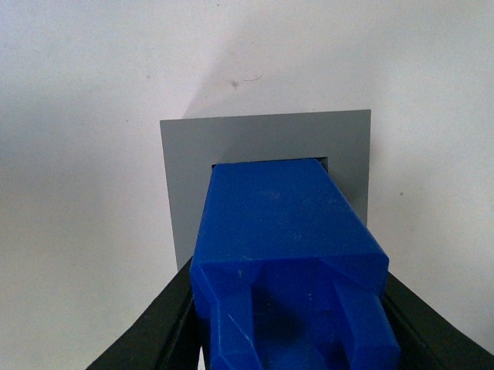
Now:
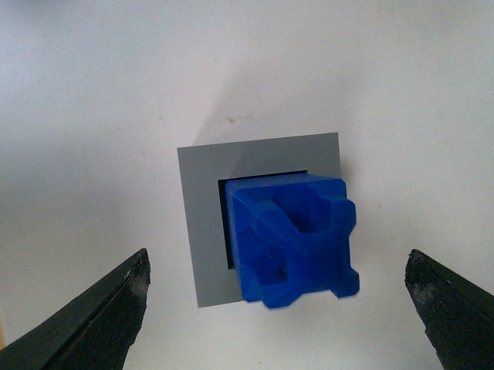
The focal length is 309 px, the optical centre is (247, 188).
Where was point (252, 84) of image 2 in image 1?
[262, 38]
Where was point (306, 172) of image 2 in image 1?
[324, 160]
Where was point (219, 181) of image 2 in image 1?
[213, 166]
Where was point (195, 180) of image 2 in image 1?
[182, 165]
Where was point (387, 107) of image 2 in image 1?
[425, 75]
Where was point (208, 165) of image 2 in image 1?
[200, 145]
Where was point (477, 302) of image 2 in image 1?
on the gripper
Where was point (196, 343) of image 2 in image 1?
hidden
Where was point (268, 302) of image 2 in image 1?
moved
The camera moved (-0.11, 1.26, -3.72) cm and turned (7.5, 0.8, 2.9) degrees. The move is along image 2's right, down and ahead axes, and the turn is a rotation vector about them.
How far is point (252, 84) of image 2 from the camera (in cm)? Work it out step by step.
Match in image 1: (262, 38)
Lens distortion: small
Without the rotation = (262, 38) rotated by (-7.5, -0.8, -2.9) degrees = (251, 85)
Disparity in x = 251 − 252 = -1 px, too small to triangulate
Estimated depth ≈ 25.0 cm
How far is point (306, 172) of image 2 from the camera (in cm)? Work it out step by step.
Match in image 1: (324, 160)
Lens distortion: small
Without the rotation = (324, 160) rotated by (-7.5, -0.8, -2.9) degrees = (319, 197)
Disparity in y = 197 − 172 = 25 px
Pixels from centre = 197 − 188 = 9 px
Depth = (focal length × move down − pixels from centre × move ahead) / disparity = (309 × 1.26 − 9 × (-3.72)) / 25 = (389.34 − (-33.48)) / 25 = 422.82 / 25 = 16.9 cm
